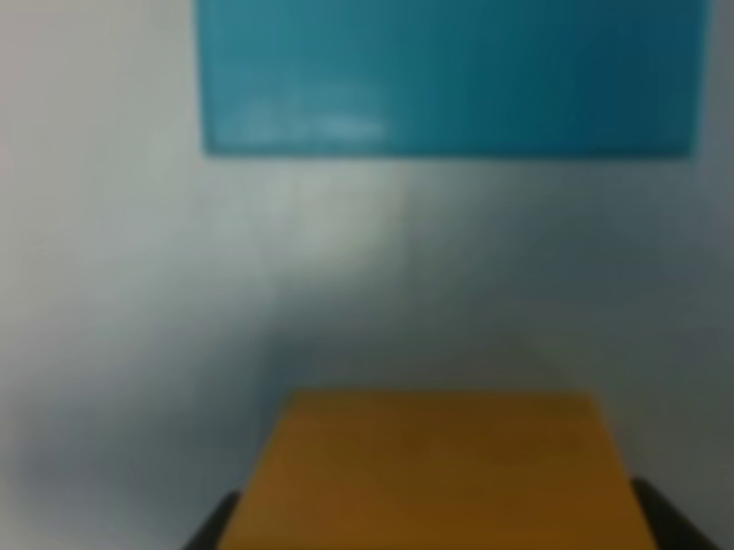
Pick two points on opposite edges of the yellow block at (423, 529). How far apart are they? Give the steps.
True size ≈ 4.5 cm
Edges: (227, 529), (646, 529)
Size in the image = 646 − 227 = 419 px
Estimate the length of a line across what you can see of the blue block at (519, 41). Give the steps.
True size ≈ 6.3 cm
Edges: (200, 41), (705, 41)
Size in the image = 705 − 200 = 505 px
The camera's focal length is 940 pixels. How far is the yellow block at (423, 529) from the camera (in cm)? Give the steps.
Distance = focal length × true size ÷ size in the image = 940 × 4.5 ÷ 419 = 10.1 cm
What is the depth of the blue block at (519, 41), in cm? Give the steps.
Distance = focal length × true size ÷ size in the image = 940 × 6.3 ÷ 505 = 11.7 cm
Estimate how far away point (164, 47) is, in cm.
12.0
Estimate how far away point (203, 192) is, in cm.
12.4
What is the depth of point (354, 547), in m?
0.099
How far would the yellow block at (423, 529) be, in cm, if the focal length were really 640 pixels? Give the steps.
Distance = focal length × true size ÷ size in the image = 640 × 4.5 ÷ 419 = 6.9 cm
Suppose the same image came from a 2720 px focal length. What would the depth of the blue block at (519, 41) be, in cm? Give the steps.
Distance = focal length × true size ÷ size in the image = 2720 × 6.3 ÷ 505 = 33.9 cm
